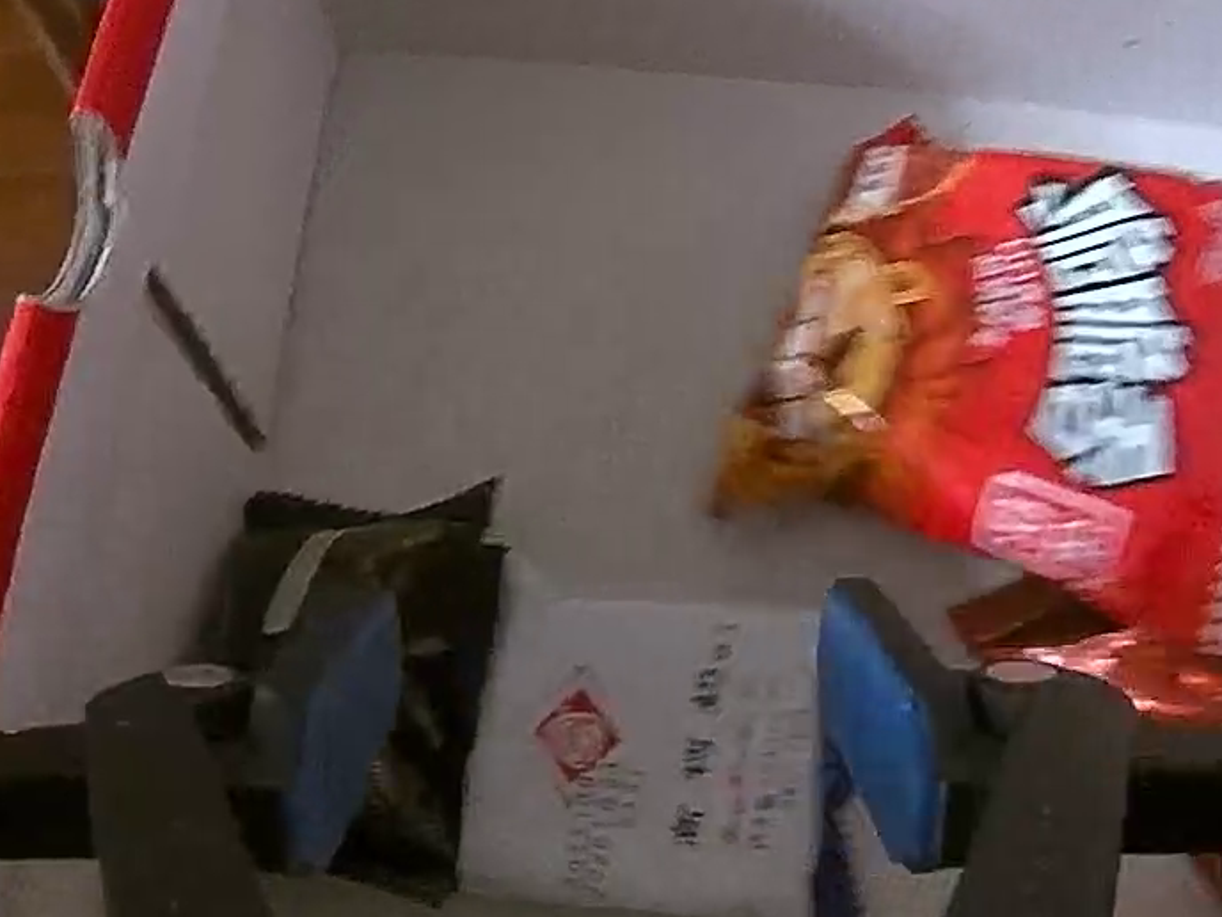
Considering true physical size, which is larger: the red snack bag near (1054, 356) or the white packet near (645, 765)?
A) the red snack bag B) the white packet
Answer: A
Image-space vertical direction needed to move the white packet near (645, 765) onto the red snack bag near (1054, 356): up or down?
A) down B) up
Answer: B
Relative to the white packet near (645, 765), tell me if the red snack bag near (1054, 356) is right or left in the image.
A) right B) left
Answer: A
